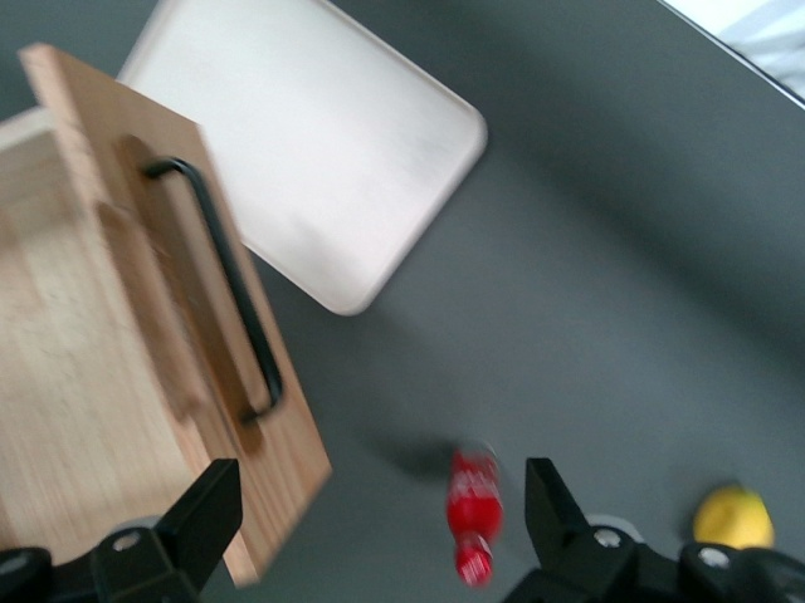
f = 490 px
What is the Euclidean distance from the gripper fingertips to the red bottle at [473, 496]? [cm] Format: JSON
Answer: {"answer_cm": 32.3}
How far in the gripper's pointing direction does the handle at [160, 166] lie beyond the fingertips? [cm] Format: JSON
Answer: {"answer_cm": 13.0}
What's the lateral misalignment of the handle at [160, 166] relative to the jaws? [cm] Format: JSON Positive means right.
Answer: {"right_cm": -13.0}
